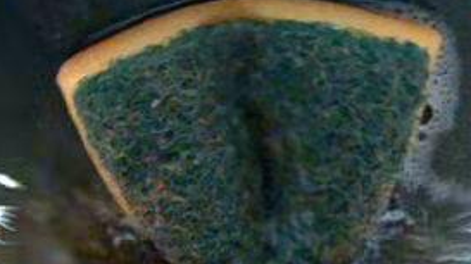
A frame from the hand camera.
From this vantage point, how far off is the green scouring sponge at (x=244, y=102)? The green scouring sponge at (x=244, y=102) sits about 7.6 cm away.
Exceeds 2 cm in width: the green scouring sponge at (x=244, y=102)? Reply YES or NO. YES
